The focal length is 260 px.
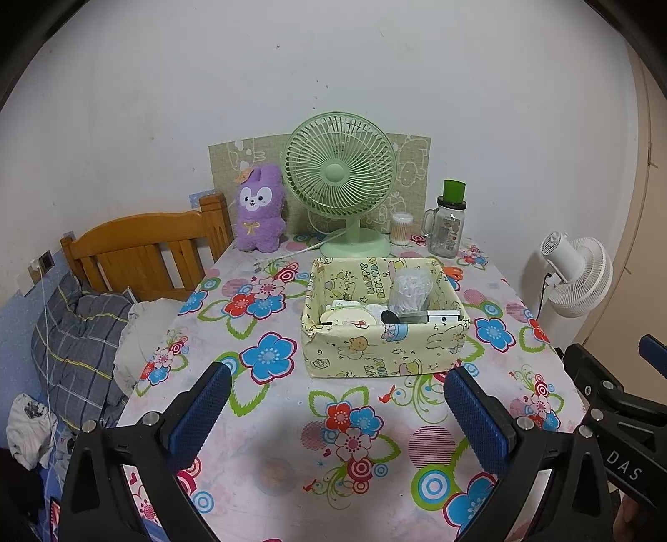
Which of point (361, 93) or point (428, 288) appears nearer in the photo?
point (428, 288)

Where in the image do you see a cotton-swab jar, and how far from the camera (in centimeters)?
[401, 228], 62.1 centimeters

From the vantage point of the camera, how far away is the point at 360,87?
0.480 metres

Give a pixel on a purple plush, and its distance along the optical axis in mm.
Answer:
(259, 213), 582 mm

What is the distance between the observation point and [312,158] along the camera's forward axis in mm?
414

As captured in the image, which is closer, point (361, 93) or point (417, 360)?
point (417, 360)

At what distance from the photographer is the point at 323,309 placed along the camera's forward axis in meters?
0.408

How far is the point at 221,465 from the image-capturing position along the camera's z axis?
8.78 inches

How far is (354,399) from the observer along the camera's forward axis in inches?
11.87

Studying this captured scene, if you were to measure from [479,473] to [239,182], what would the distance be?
75.2cm

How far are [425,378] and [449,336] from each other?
0.083m

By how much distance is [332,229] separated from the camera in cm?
70.7

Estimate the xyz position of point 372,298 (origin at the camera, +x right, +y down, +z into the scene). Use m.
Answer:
(0.061, 0.011, 0.421)

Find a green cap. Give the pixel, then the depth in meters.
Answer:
[454,191], 0.502 meters

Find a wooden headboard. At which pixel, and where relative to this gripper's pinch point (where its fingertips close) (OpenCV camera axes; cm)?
[142,246], offset (-67.3, -19.2, 56.6)

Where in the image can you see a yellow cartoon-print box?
[375, 350]

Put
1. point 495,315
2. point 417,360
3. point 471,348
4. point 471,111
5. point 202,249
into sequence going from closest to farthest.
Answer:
point 417,360 → point 471,348 → point 495,315 → point 471,111 → point 202,249

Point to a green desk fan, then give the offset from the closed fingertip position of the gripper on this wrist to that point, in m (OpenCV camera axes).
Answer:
(340, 175), offset (0.008, -0.238, 0.287)

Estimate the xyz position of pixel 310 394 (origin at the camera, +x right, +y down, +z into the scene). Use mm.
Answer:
(-33, 132, 310)

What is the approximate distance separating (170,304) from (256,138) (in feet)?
1.592

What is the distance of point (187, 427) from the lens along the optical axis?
0.221 ft

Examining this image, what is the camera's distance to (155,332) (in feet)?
1.570

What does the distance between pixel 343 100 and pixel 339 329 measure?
0.561 m
